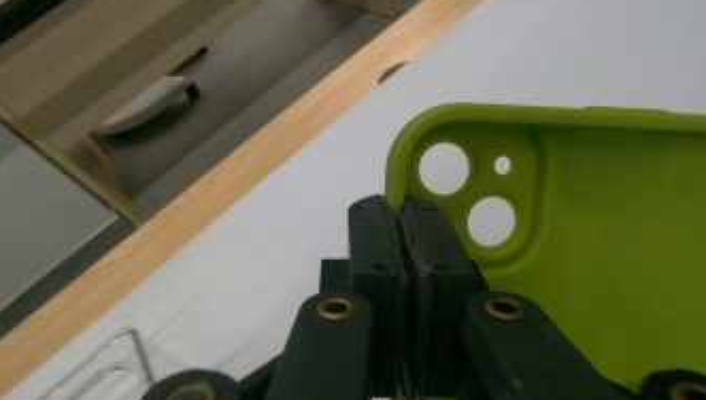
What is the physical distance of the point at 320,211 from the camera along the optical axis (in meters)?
0.365

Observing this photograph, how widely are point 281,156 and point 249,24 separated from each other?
1.829 metres

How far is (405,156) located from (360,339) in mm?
48

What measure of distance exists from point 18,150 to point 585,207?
1425mm

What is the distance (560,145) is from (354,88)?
0.399 metres

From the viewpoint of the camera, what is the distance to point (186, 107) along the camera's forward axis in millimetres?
1860

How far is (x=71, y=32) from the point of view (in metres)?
1.154

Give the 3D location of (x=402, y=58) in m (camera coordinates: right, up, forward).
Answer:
(0.052, 0.147, 0.483)

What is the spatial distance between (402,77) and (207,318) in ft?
0.879

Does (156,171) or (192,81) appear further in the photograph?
(192,81)

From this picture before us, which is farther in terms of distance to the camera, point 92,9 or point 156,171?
point 156,171

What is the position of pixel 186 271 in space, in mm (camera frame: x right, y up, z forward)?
(-138, -59, 379)

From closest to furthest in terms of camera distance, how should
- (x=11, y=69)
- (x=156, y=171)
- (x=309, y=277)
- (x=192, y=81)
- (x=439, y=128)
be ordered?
(x=439, y=128), (x=309, y=277), (x=11, y=69), (x=156, y=171), (x=192, y=81)

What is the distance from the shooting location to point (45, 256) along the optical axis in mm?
1360

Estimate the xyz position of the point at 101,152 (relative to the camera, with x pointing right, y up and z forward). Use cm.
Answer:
(-98.8, 18.7, 178.7)

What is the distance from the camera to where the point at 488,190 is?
0.107m

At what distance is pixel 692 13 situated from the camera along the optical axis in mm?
349

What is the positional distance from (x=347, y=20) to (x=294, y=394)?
1902 mm

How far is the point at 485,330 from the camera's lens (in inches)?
2.58

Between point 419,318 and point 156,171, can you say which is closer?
point 419,318

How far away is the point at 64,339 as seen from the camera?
0.398 metres

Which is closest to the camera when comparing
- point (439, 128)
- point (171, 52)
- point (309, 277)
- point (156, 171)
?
point (439, 128)

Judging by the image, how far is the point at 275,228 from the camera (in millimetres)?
371
